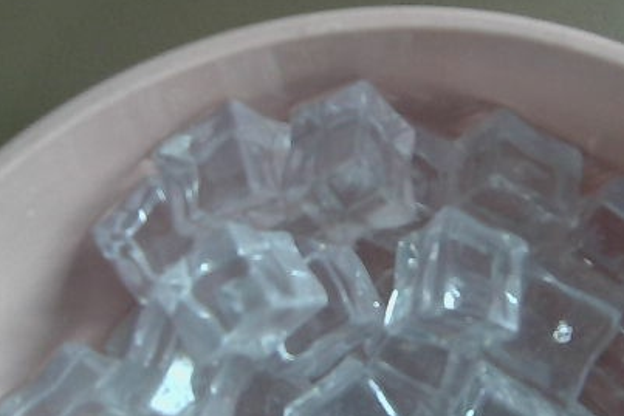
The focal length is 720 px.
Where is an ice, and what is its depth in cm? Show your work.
Position in the image: (459, 268)
Opposite edges: (396, 265), (521, 281)
Apparent span = sqrt((521 - 396)^2 + (281 - 265)^2) = 126 px
Physical span: about 2.7 cm
Depth = focal length * physical span / apparent span = 720 * 2.7 / 126 = 15.4 cm
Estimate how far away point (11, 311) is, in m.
0.143
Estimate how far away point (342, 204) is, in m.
0.147
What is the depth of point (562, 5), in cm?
21.0
